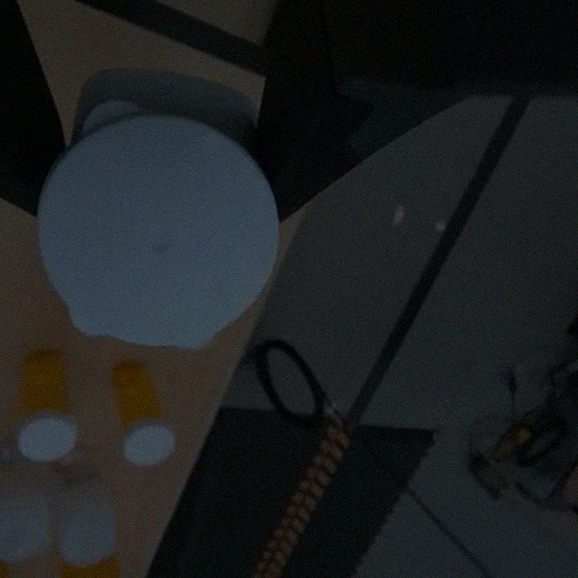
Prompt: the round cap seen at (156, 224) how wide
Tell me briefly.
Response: My estimate is 1.5 in.

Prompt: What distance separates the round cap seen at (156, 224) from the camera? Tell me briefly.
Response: Approximately 3.2 in.

